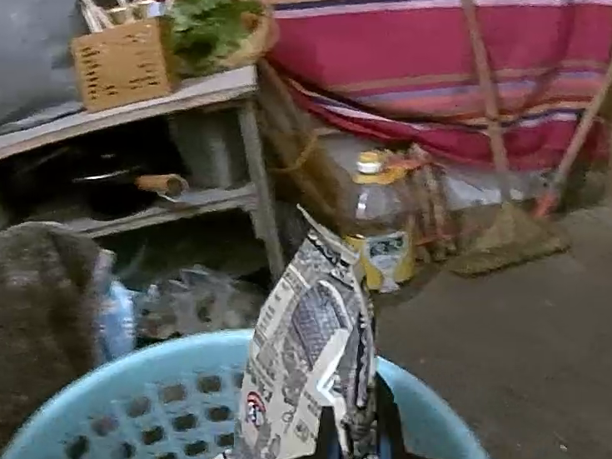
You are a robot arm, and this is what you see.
(1) Width of the bottle at (384,217) please. Report lengths in m.
Solution: Around 0.131 m, I'd say.
(2) Check which of the newsprint wrapper and the bottle at (384,217) is farther from the camera.
Solution: The bottle.
(3) So how far away from us is the broom at (513,240) in this picture (m)?
Solution: Approximately 1.234 m.
